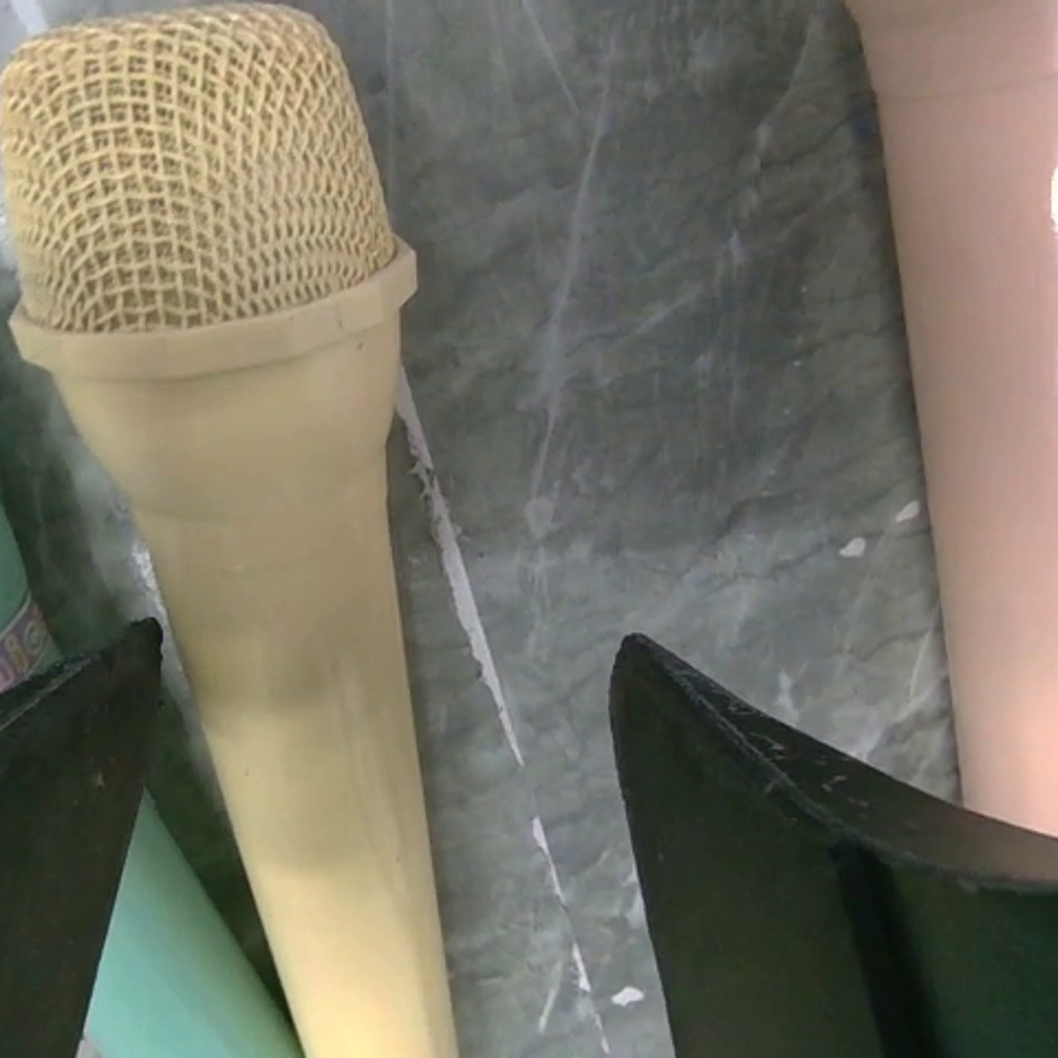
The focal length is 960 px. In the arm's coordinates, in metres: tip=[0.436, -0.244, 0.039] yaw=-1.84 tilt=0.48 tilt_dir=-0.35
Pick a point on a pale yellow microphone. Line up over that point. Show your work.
Pale yellow microphone: at (214, 263)
Where the gripper would land: (384, 646)
Error right in the picture: about -0.017 m
Error up in the picture: about 0.062 m
Picture right, in the arm's axes = (cos(yaw), sin(yaw)) = (cos(-1.84), sin(-1.84)) = (-0.266, -0.964)
Picture up, in the arm's axes = (-sin(yaw), cos(yaw)) = (0.964, -0.266)
Move = error right * picture right + error up * picture up = -0.017 * (-0.266, -0.964) + 0.062 * (0.964, -0.266) = (0.064, 0.000) m
Target = tip + move = (0.436, -0.244) + (0.064, 0.000) = (0.500, -0.244) m
Length of the move = sqrt(0.064^2 + 0.000^2) = 0.064 m
Lined up before moving (within 0.02 m)? 0.064 >= 0.02, so no
